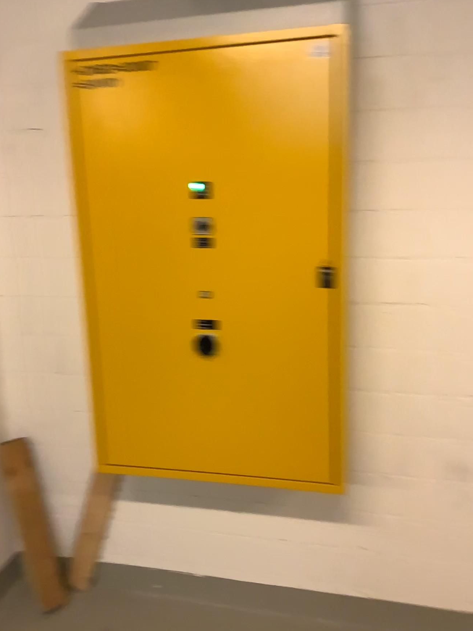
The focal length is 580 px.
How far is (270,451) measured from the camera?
175 centimetres

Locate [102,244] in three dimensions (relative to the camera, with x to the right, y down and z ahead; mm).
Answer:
(-400, -211, 1714)

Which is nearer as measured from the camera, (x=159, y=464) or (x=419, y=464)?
(x=159, y=464)

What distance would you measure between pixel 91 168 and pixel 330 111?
719 mm

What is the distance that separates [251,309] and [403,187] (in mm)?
631

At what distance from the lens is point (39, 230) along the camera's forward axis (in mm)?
2062

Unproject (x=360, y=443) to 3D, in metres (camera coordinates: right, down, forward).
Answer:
(0.43, 0.44, 2.02)

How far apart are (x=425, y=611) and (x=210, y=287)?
1.43 m

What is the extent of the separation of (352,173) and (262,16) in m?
0.54

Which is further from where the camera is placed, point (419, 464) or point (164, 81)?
point (419, 464)

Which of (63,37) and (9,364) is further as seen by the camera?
(9,364)

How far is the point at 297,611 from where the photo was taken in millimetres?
2177

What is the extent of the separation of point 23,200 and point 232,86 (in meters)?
0.94

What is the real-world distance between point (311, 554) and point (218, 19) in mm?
1824

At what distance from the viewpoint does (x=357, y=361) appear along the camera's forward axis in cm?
196

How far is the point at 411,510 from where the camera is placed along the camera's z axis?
6.70 feet

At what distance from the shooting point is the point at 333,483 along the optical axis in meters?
2.02

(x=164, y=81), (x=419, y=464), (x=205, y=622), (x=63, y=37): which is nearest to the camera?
(x=164, y=81)

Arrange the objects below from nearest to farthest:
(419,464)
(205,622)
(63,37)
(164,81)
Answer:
(164,81)
(63,37)
(419,464)
(205,622)

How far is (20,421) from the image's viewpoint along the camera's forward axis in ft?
7.46

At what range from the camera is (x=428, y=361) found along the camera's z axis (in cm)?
191

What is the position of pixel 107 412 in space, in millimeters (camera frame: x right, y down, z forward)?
(-410, 309, 1842)

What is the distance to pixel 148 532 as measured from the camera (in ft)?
7.45
